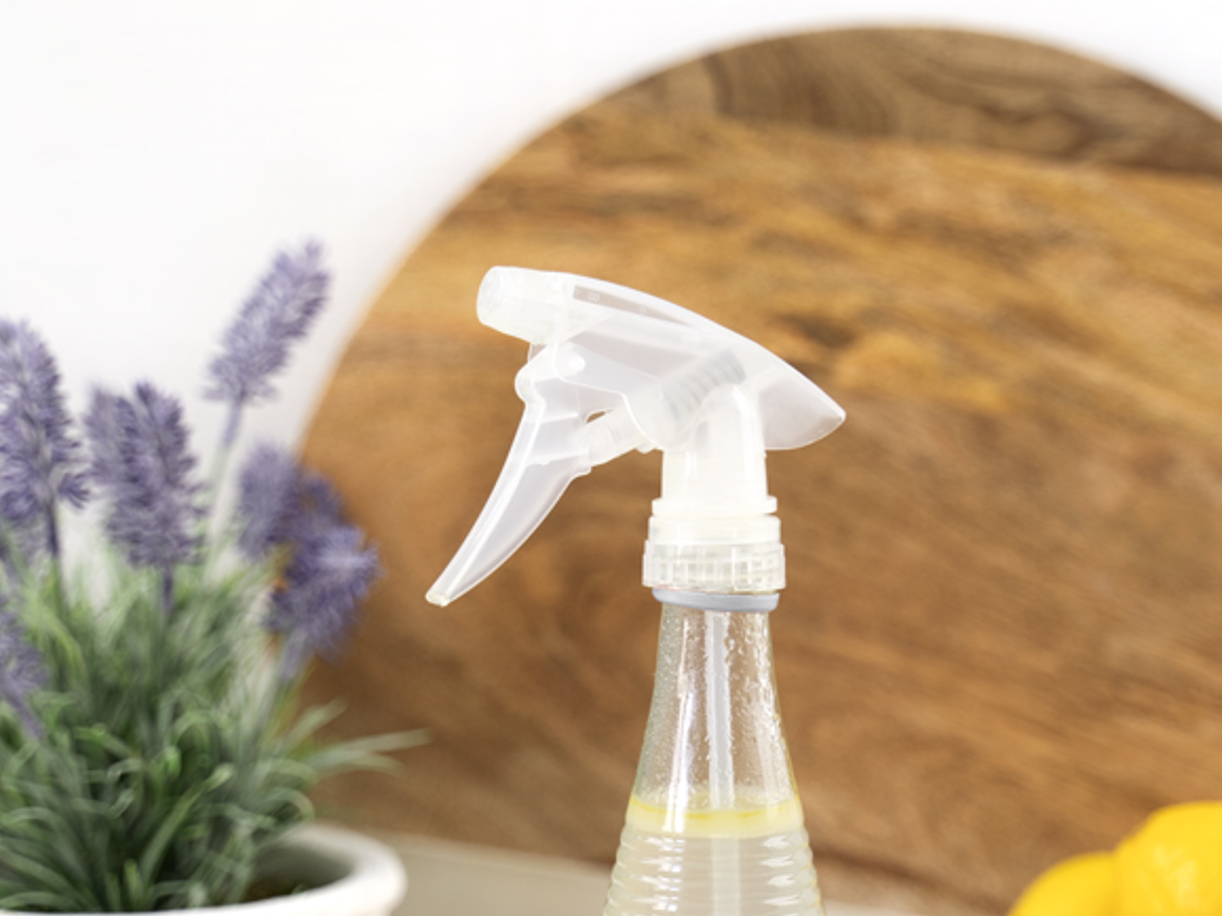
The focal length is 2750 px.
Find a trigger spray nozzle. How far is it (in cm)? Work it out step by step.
Location: (642, 404)
Endpoints: (478, 311), (775, 507)
Size in pixels = sqrt((775 - 478)^2 + (507 - 311)^2) = 356 px
True size ≈ 8.8 cm
Distance from the camera = focal length * true size / size in pixels = 2750 * 8.8 / 356 = 68.0 cm
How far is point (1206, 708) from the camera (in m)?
0.863
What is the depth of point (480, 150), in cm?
95.2
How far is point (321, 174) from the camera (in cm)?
96.2
